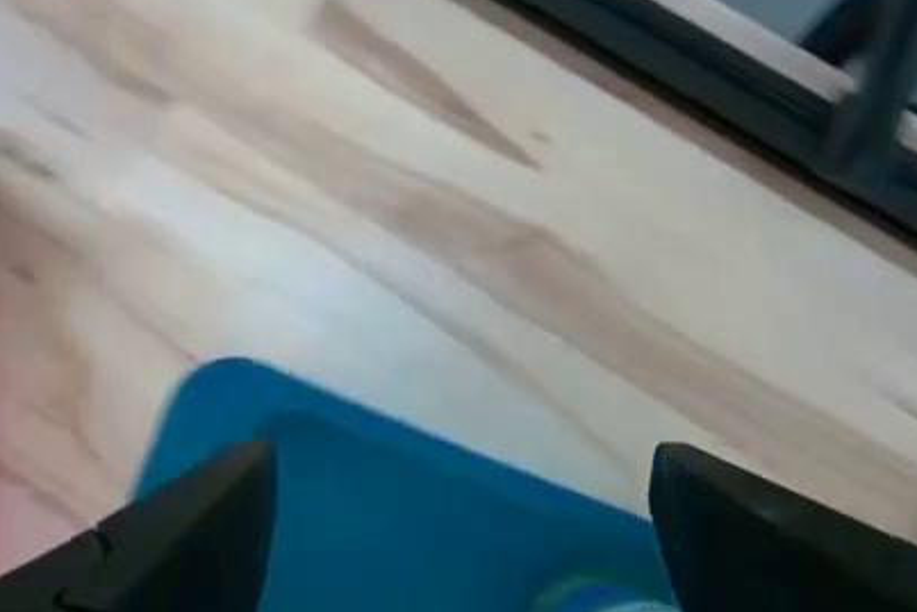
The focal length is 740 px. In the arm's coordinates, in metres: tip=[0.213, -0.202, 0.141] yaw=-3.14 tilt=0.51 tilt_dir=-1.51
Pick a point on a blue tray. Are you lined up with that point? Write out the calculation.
Blue tray: at (426, 538)
Going straight down, the gripper lands at: (444, 465)
Offset right in the picture ≈ -0.006 m
Offset up in the picture ≈ -0.025 m
Picture right, in the arm's axes = (cos(yaw), sin(yaw)) = (cos(-3.14), sin(-3.14)) = (-1.000, -0.002)
Picture up, in the arm's axes = (-sin(yaw), cos(yaw)) = (0.002, -1.000)
Move = offset right × picture right + offset up × picture up = -0.006 × (-1.000, -0.002) + (-0.025) × (0.002, -1.000) = (0.006, 0.025) m
Target = tip + move = (0.213, -0.202) + (0.006, 0.025) = (0.219, -0.177) m
Length of the move = √(0.006² + 0.025²) = 0.026 m
Lined up (within 0.02 m)? 0.026 ≥ 0.02, so no
